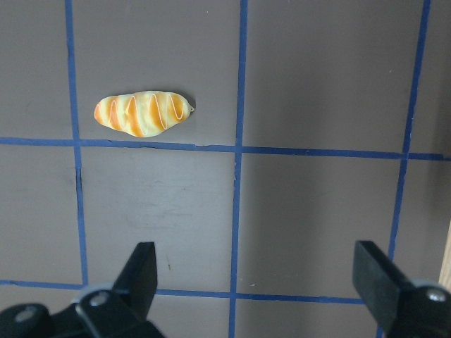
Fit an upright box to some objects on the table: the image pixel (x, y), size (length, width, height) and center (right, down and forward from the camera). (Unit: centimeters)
- orange striped bread toy: [149, 113]; [13.4, 5.8, 3.8]; [-11.2, -7.5, 45.7] cm

